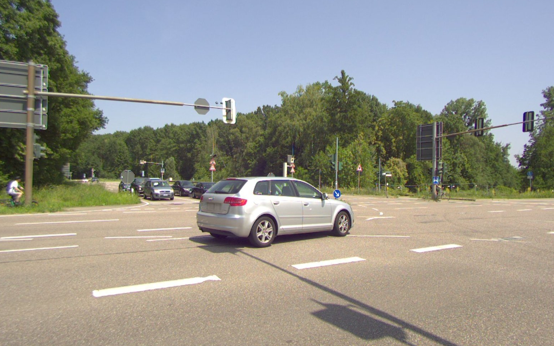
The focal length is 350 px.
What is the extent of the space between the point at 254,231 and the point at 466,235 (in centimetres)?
550

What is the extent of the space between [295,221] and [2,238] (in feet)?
20.8

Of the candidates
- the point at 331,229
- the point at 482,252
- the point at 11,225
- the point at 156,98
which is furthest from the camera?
the point at 156,98

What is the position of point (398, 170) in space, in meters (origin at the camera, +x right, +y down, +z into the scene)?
(22.75, -0.47, 67.83)

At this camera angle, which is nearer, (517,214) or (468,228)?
(468,228)

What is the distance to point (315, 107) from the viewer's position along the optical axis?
73808 mm

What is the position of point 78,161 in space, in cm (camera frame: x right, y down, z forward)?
(-3946, -230, 6784)

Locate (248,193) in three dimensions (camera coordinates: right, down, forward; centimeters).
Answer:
(-57, 40, 705)

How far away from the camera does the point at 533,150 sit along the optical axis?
7258 cm

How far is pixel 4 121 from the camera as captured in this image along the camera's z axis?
1527 cm

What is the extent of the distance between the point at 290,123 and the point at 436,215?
61502mm

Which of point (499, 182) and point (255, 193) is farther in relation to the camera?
point (499, 182)

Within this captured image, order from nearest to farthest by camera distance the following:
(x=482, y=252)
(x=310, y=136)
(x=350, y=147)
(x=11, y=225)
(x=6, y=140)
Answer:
1. (x=482, y=252)
2. (x=11, y=225)
3. (x=6, y=140)
4. (x=350, y=147)
5. (x=310, y=136)

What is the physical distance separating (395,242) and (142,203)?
51.8 ft

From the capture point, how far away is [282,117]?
7679cm

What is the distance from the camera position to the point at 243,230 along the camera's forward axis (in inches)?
268

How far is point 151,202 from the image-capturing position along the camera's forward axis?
70.7ft

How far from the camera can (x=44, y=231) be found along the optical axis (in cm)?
871

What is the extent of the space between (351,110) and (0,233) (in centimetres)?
6301

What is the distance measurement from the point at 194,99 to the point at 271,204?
1409 cm

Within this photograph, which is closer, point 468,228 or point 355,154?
point 468,228

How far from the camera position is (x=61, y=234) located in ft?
26.4

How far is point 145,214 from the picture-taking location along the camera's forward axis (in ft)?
43.9
